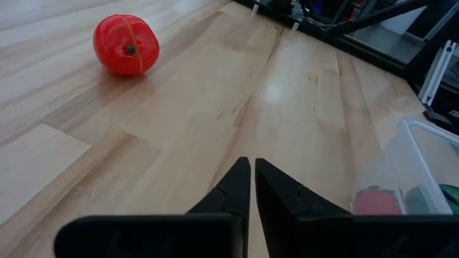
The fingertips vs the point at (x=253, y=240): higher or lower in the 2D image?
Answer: higher
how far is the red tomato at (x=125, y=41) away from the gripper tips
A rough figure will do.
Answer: 179 millimetres
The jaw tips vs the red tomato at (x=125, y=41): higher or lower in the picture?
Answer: lower
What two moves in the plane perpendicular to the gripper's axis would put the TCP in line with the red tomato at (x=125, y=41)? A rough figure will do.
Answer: 108 millimetres to the left, 60 millimetres up
